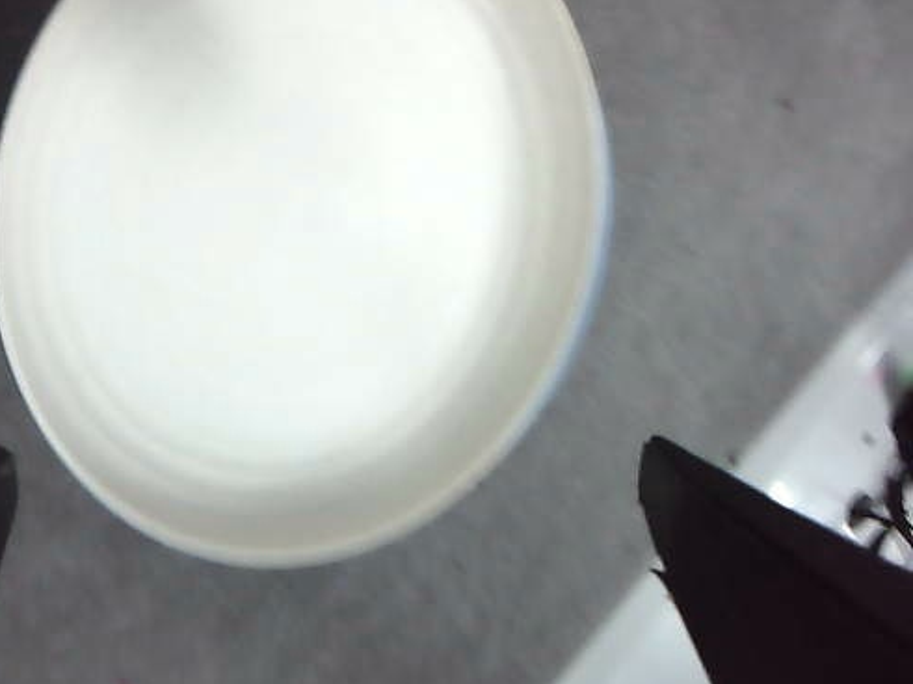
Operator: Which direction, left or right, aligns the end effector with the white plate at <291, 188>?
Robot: left
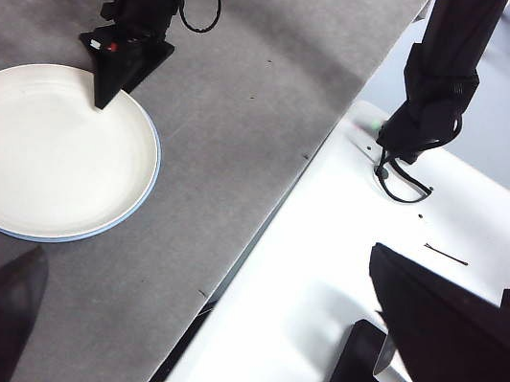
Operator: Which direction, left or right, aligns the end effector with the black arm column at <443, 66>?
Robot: right
